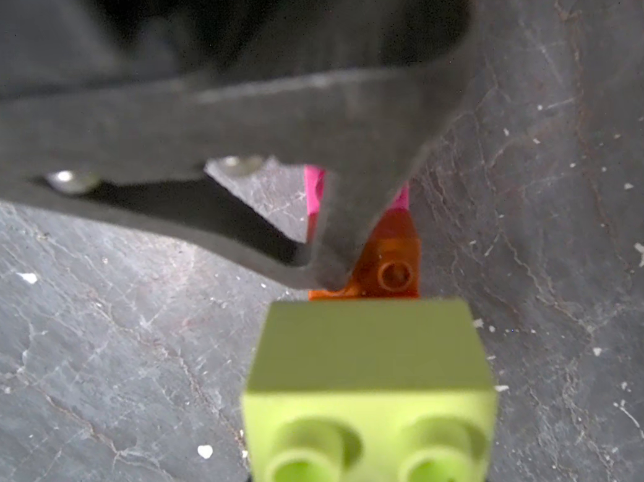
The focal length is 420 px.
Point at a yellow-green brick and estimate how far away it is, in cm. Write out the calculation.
Location: (369, 394)
Opposite edges: (247, 443), (491, 439)
Apparent span = √((491 − 247)² + (443 − 439)²) = 244 px
True span ≈ 3.6 cm
Distance from the camera = focal length × true span / apparent span = 420 × 3.6 / 244 = 6.2 cm
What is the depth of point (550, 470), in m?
0.211
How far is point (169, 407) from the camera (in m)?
0.174
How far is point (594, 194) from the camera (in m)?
0.155
